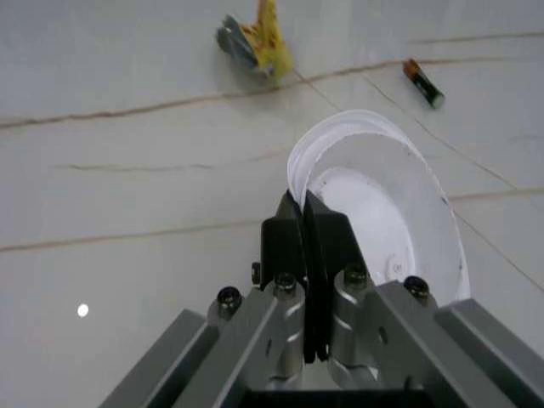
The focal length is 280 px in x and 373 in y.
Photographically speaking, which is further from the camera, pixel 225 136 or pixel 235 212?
pixel 225 136

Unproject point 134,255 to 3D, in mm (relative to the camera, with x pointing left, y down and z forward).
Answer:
(77, 22, 158)

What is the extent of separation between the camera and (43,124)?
8.76 inches

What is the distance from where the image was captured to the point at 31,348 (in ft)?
0.44

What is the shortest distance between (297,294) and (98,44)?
31.1 cm

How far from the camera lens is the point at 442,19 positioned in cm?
29.4

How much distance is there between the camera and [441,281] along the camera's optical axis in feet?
0.46

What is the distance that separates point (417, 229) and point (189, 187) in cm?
14.1

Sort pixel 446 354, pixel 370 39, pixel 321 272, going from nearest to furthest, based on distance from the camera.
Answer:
pixel 446 354, pixel 321 272, pixel 370 39

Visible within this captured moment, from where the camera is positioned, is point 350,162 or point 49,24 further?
point 49,24

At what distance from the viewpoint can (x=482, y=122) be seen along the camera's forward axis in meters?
0.21

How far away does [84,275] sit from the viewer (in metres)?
0.15

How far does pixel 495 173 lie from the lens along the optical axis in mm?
180

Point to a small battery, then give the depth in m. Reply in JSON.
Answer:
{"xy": [423, 82], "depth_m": 0.222}

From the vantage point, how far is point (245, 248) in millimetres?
158

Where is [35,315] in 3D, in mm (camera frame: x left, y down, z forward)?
(121, 43, 142)

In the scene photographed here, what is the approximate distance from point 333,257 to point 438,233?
3.20 inches

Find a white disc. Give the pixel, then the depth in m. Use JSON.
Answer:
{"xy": [382, 212], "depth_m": 0.159}

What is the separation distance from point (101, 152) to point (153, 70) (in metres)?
0.09
